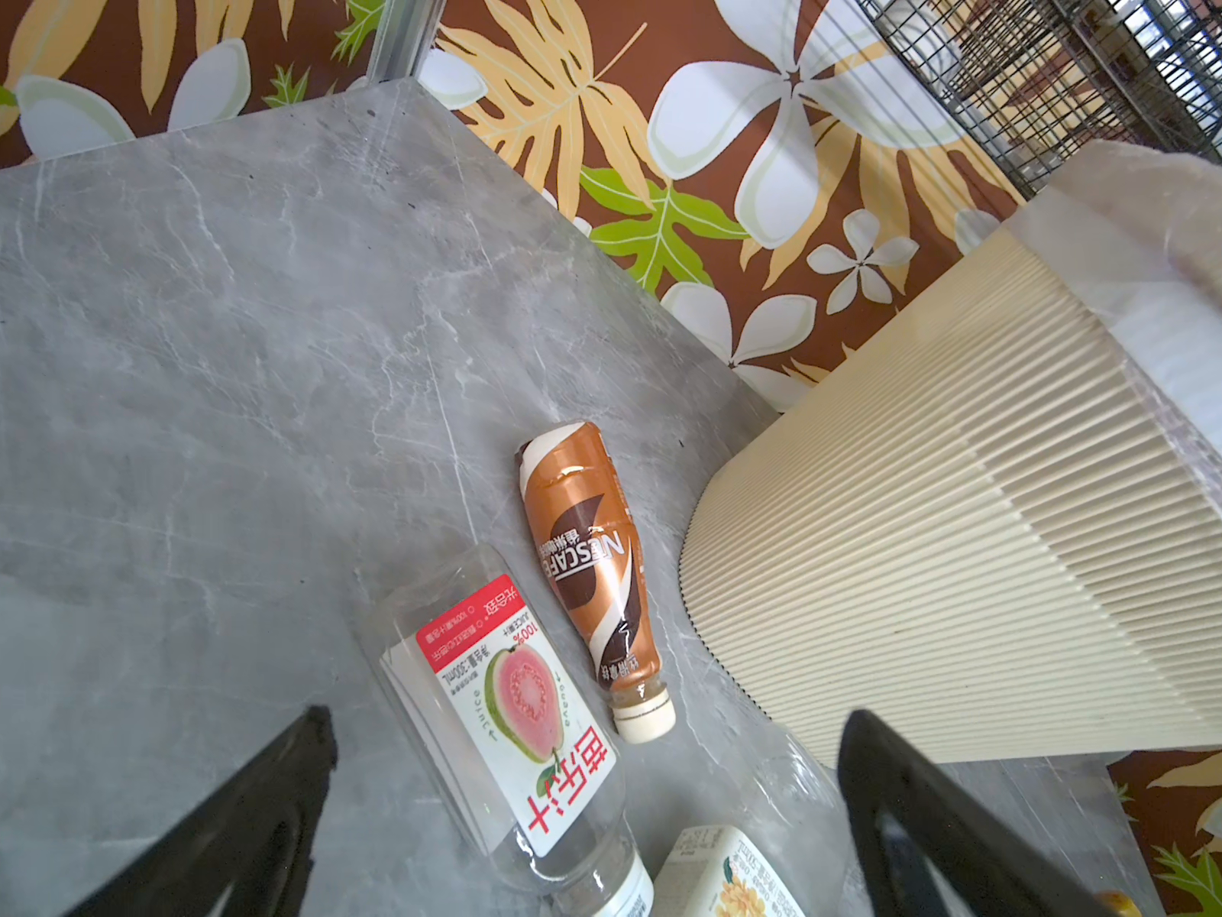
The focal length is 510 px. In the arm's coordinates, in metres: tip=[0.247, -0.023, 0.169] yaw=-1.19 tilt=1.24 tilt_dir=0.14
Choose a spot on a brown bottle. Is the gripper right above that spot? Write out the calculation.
Brown bottle: at (588, 545)
Spot straight below the gripper: (342, 828)
Gap right in the image ≈ 0.079 m
Gap up in the image ≈ 0.117 m
Image right, in the arm's axes = (cos(yaw), sin(yaw)) = (cos(-1.19), sin(-1.19)) = (0.372, -0.928)
Image up, in the arm's axes = (-sin(yaw), cos(yaw)) = (0.928, 0.372)
Move = gap right · image right + gap up · image up = 0.079 · (0.372, -0.928) + 0.117 · (0.928, 0.372) = (0.138, -0.030) m
Goal = tip + move = (0.247, -0.023) + (0.138, -0.030) = (0.385, -0.053) m
Distance to move = √(0.138² + (-0.030)²) = 0.141 m
Lined up (within 0.02 m)? 0.141 ≥ 0.02, so no
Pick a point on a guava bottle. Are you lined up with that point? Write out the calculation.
Guava bottle: at (512, 740)
Spot straight below the gripper: (342, 828)
Gap right in the image ≈ 0.045 m
Gap up in the image ≈ 0.026 m
Image right, in the arm's axes = (cos(yaw), sin(yaw)) = (cos(-1.19), sin(-1.19)) = (0.372, -0.928)
Image up, in the arm's axes = (-sin(yaw), cos(yaw)) = (0.928, 0.372)
Move = gap right · image right + gap up · image up = 0.045 · (0.372, -0.928) + 0.026 · (0.928, 0.372) = (0.041, -0.032) m
Goal = tip + move = (0.247, -0.023) + (0.041, -0.032) = (0.288, -0.055) m
Distance to move = √(0.041² + (-0.032)²) = 0.052 m
Lined up (within 0.02 m)? 0.052 ≥ 0.02, so no
